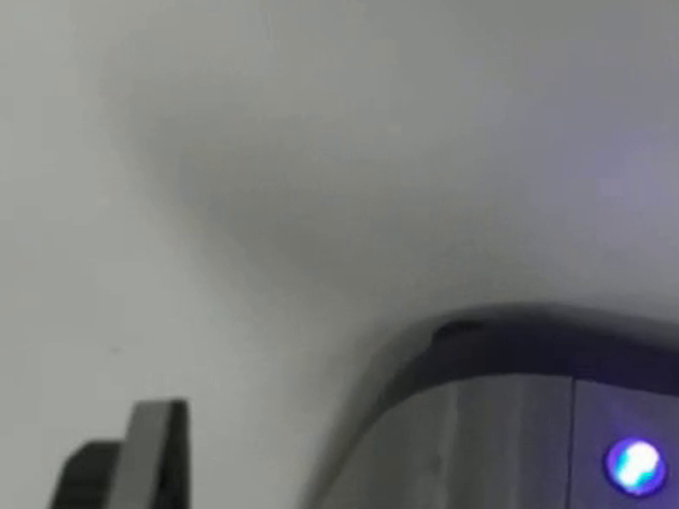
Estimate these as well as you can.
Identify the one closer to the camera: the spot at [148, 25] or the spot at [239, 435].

The spot at [148, 25].

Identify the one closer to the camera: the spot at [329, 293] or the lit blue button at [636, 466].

The lit blue button at [636, 466].

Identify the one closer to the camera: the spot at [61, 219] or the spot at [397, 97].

The spot at [397, 97].

